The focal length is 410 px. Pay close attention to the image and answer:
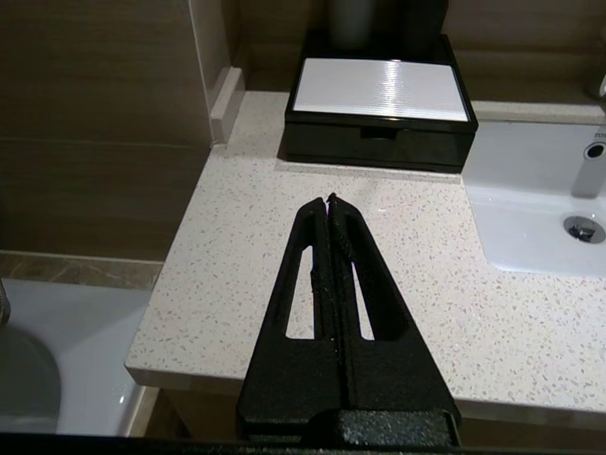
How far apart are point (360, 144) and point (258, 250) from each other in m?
0.18

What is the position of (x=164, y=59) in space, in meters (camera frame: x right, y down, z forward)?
(-0.155, -0.187, 0.455)

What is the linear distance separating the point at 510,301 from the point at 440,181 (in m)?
0.17

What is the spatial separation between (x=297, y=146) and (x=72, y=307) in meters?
0.44

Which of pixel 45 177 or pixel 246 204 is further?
pixel 45 177

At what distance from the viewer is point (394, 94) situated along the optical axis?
49.9 cm

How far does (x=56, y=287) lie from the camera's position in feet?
2.17

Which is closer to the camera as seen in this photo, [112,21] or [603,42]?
[112,21]

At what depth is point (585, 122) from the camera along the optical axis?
0.60 m

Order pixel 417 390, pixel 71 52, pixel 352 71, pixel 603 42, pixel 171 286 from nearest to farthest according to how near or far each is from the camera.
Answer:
pixel 417 390
pixel 171 286
pixel 71 52
pixel 352 71
pixel 603 42

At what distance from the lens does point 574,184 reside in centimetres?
66.9

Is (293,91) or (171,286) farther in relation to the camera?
(293,91)

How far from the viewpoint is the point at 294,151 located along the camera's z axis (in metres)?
0.50

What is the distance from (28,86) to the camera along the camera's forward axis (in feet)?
1.62

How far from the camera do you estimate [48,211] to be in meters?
0.65

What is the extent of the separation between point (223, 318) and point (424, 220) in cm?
23.4

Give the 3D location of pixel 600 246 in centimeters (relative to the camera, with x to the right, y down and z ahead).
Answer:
(44.1, 2.9, 61.4)

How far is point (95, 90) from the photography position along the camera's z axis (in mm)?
490

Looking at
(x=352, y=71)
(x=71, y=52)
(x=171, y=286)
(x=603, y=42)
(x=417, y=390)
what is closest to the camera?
(x=417, y=390)

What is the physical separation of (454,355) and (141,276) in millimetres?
550

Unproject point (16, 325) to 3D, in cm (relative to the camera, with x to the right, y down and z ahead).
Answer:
(-44.3, 15.1, 61.8)

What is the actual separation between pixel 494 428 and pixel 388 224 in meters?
0.21

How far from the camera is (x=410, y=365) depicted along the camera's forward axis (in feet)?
0.25
